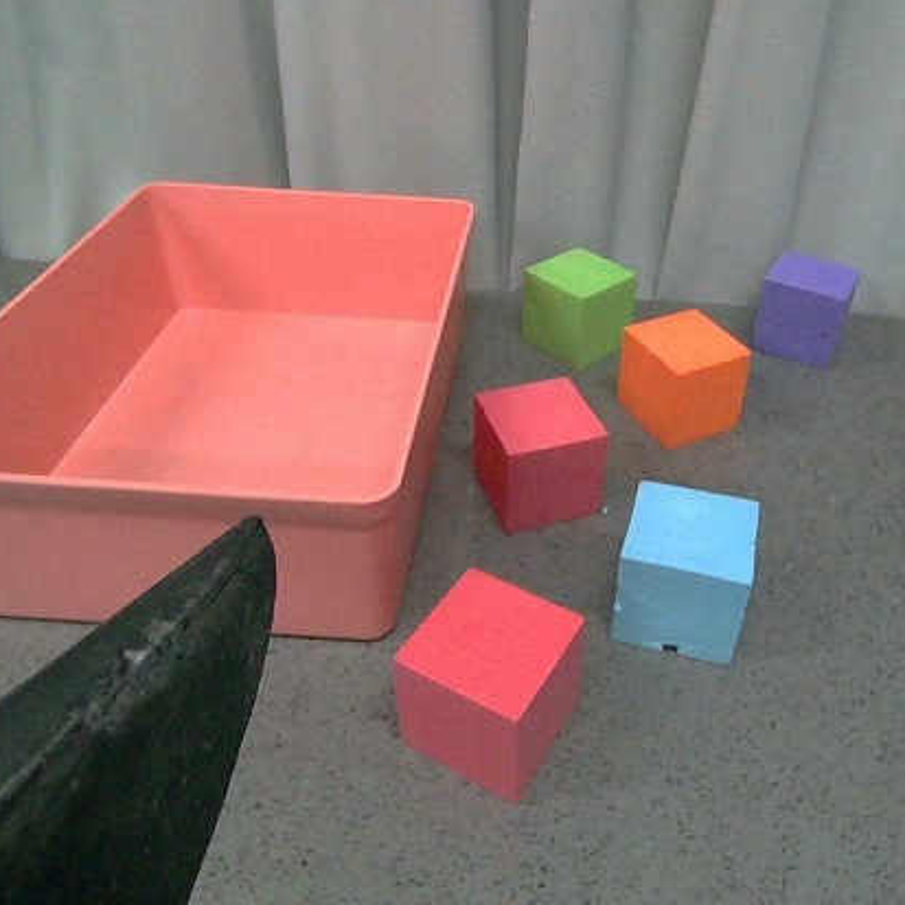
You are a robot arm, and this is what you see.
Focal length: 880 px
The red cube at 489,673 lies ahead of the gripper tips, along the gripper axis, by 16.9 centimeters.
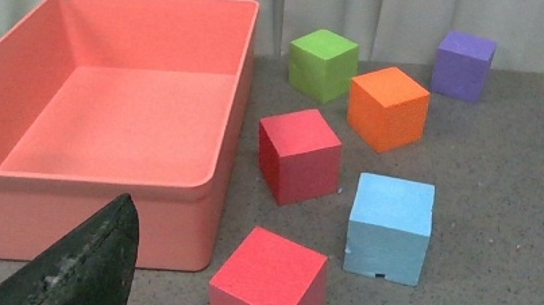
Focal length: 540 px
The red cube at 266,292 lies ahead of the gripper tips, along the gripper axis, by 16.7 centimeters.
